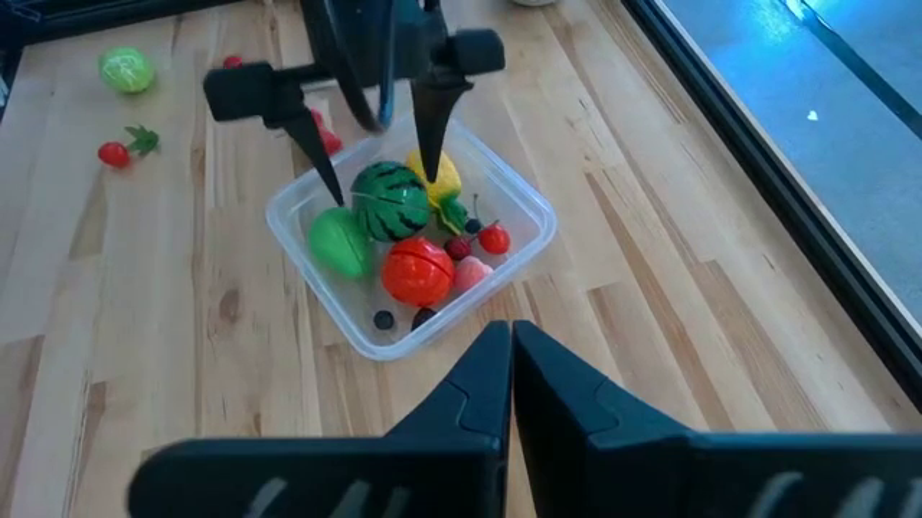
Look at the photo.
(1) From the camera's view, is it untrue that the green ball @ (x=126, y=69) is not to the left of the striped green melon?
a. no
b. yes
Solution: b
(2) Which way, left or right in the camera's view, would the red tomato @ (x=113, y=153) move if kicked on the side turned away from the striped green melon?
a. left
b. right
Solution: b
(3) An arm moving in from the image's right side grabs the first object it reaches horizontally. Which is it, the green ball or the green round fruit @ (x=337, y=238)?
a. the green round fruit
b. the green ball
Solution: a
